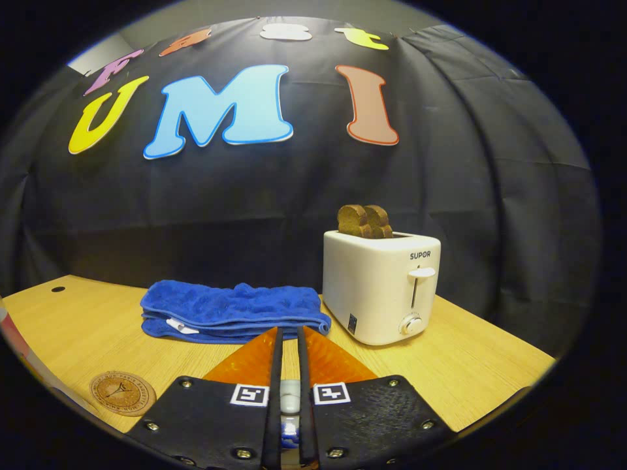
Which one is farther, camera-wise: the teapot lid located at [290, 397] or the point at [187, 266]?
Answer:
point at [187, 266]
Farther one, the point at [456, 310] or the point at [415, 373]?
Answer:
point at [456, 310]
Judge whether the point at [372, 302] lies more than 9.7 cm away from the camera. Reply YES or NO.
Answer:
YES
is the camera less than 20 cm away from the point at [391, 234]
Reply YES or NO.
Answer:
NO
What's the 3D distance the point at [164, 322] to the teapot lid located at [290, 397]? (Unit: cm)
Answer:
28.8
the depth at the point at [164, 322]? (Unit: cm)
Answer:
23.7
Please report the distance between the lens and the point at [402, 126]. (Unit: cm)
Answer:
48.0
In the actual world, the point at [402, 126] is how far from the point at [372, 302]? (Unit: cm)
Answer:
53.4
